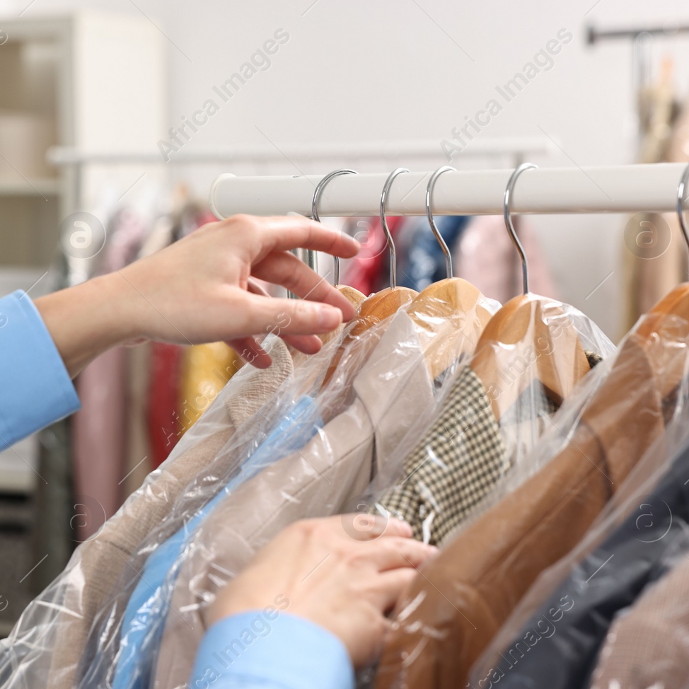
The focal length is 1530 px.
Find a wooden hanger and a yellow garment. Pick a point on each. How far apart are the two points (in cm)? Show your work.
Wooden hanger: pixel (527, 339), depth: about 125.3 cm
Yellow garment: pixel (204, 378), depth: about 230.2 cm
Gap in the image plane: about 28.0 cm
Depth gap = 230.2 - 125.3 = 104.9 cm
Distance = sqrt(gap in the image plane^2 + depth gap^2) = sqrt(28.0^2 + 104.9^2) = 108.6 cm
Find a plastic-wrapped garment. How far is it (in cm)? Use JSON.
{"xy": [477, 438], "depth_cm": 118.5}
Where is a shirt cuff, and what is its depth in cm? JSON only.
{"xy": [279, 660], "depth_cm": 105.8}
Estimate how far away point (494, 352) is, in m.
1.232
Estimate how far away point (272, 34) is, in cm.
294.4
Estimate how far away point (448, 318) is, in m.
1.318
